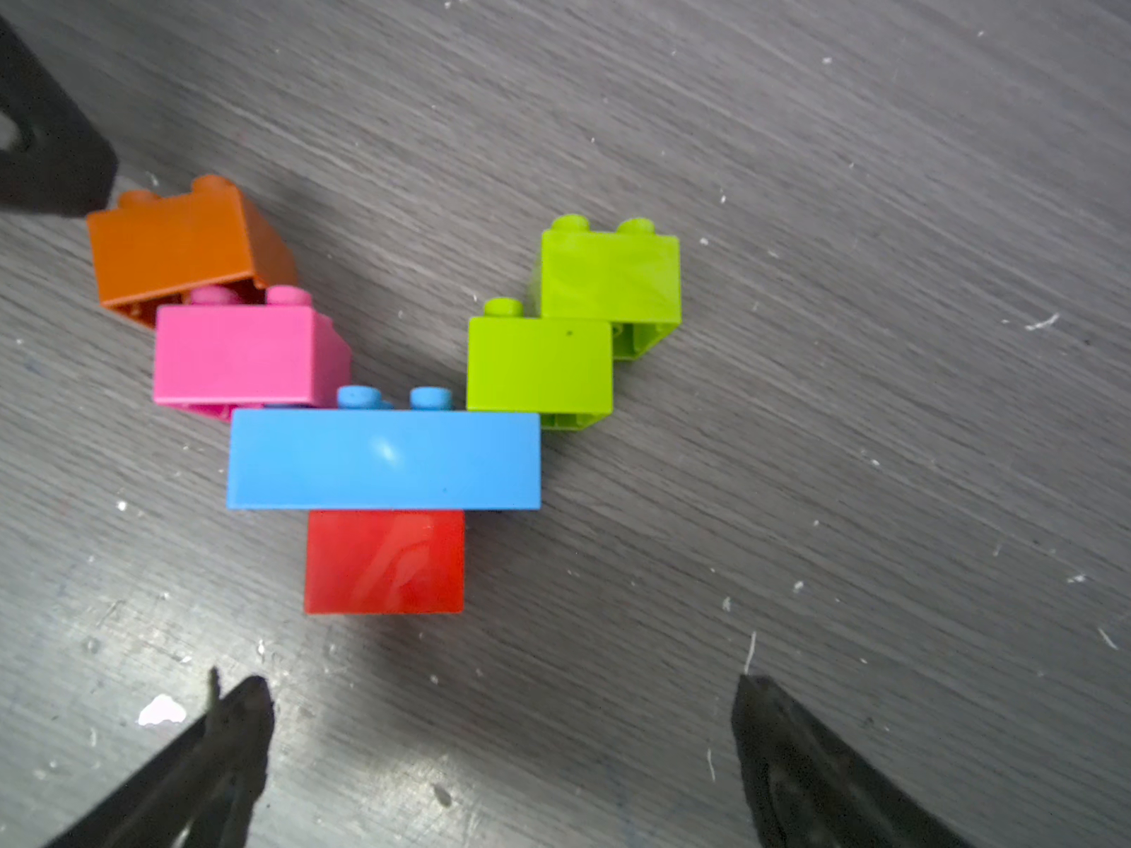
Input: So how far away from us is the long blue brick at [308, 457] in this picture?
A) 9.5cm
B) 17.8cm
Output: A) 9.5cm
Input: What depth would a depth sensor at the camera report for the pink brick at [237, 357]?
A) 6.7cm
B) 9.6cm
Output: B) 9.6cm
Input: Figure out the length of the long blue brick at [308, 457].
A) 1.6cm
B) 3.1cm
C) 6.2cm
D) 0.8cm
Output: C) 6.2cm
